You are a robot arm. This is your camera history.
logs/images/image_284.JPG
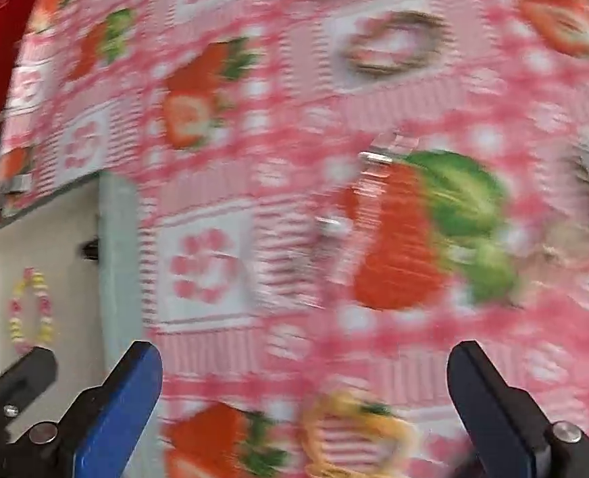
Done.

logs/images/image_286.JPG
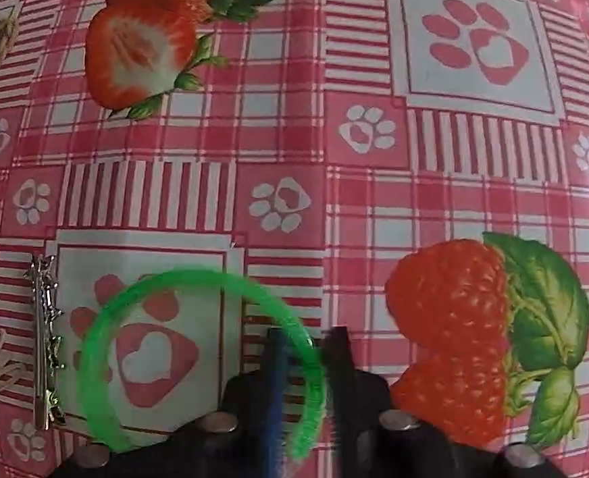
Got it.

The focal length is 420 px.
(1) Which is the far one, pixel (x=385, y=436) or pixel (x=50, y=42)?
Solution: pixel (x=50, y=42)
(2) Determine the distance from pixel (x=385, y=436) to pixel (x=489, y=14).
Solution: 169mm
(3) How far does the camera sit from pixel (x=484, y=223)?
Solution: 134mm
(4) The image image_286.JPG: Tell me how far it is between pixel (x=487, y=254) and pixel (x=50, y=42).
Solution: 200mm
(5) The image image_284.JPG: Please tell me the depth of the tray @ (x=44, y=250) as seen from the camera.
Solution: 293mm
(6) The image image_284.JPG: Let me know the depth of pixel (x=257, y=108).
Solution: 250mm
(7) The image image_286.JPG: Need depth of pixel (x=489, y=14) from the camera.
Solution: 148mm
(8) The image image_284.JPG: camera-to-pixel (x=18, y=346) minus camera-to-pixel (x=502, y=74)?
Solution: 89mm
